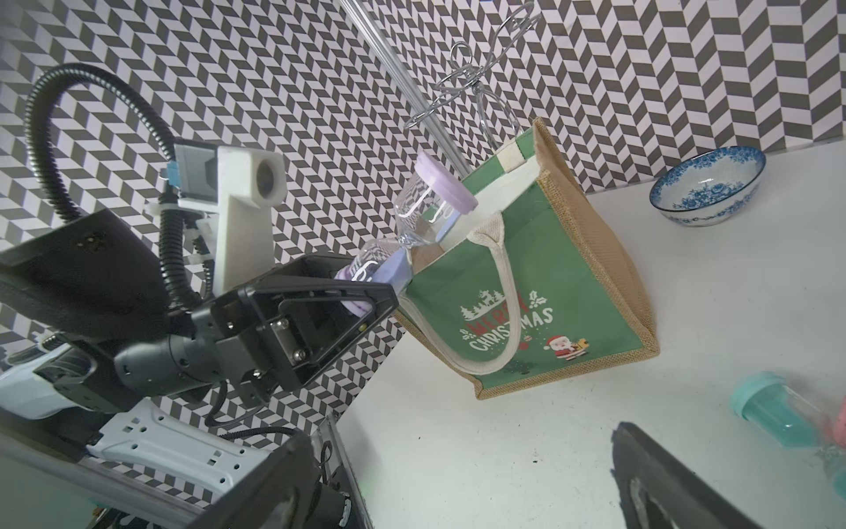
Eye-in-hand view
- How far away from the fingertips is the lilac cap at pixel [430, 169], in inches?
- The fingertips are 5.2 in from the lilac cap at pixel [430, 169].
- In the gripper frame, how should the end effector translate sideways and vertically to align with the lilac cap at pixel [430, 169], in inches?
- The sideways and vertical offset from the gripper's axis to the lilac cap at pixel [430, 169] is 0.4 in left and 2.5 in up.
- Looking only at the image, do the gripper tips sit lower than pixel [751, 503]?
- No.
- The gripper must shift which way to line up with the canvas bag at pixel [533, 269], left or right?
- From what I can see, right.
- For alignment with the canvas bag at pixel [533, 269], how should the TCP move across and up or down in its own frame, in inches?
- To center the canvas bag at pixel [533, 269] on the tool axis, the gripper moves 3.4 in right and 1.5 in down.
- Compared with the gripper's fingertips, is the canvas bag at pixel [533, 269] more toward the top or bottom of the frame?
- The canvas bag at pixel [533, 269] is closer to the top edge than the gripper's fingertips.
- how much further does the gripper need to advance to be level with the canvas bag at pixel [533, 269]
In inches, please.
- Approx. 8.1 in.
